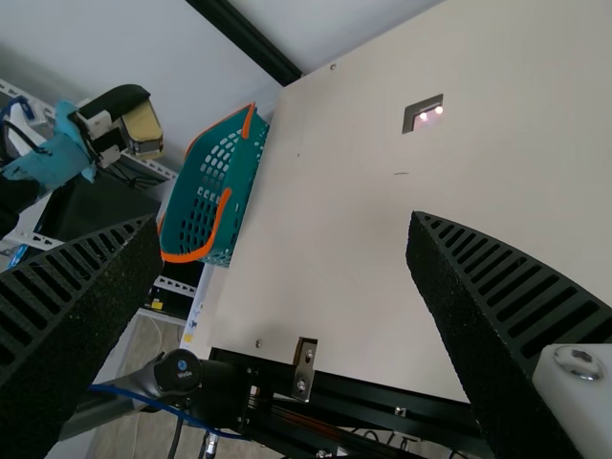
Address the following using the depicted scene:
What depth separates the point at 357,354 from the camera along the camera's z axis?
0.47 metres

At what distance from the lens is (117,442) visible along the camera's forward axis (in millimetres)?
2215

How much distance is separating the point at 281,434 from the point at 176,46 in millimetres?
880

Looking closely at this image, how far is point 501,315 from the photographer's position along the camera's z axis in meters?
0.08

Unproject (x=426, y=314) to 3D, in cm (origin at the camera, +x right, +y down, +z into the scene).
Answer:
(13.6, 9.7, 42.6)

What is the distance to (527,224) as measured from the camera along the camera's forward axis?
38.7 cm

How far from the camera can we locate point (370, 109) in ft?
2.08

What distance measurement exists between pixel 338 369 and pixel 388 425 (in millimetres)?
90

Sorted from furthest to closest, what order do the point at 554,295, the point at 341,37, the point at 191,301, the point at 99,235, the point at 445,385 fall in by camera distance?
the point at 191,301, the point at 341,37, the point at 445,385, the point at 99,235, the point at 554,295

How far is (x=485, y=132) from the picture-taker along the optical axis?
462mm

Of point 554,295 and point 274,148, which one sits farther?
point 274,148

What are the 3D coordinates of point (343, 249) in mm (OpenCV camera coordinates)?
(54, 29, 553)

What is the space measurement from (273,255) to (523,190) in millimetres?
404

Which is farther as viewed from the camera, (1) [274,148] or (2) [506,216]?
(1) [274,148]

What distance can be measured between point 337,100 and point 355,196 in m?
0.24

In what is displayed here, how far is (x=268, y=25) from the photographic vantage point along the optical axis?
0.79 meters

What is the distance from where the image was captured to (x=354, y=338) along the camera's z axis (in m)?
0.48

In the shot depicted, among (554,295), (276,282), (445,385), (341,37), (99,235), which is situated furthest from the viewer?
(341,37)

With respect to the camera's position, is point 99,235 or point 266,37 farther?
point 266,37

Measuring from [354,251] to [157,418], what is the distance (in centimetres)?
200.4

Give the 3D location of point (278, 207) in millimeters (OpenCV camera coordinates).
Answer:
(-53, -42, 712)

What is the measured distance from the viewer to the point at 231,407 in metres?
0.56

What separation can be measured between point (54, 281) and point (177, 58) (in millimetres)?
1015
